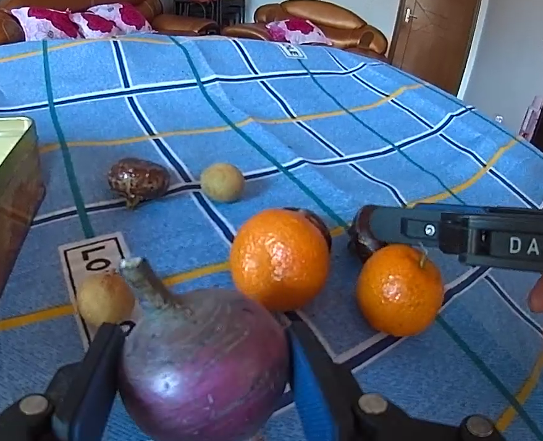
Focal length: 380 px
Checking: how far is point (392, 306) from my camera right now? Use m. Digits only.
0.167
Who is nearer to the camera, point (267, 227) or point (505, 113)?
point (267, 227)
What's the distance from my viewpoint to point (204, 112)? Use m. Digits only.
0.354
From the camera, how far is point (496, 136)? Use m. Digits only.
0.387
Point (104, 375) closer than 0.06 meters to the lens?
No
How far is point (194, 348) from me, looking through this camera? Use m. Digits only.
0.086
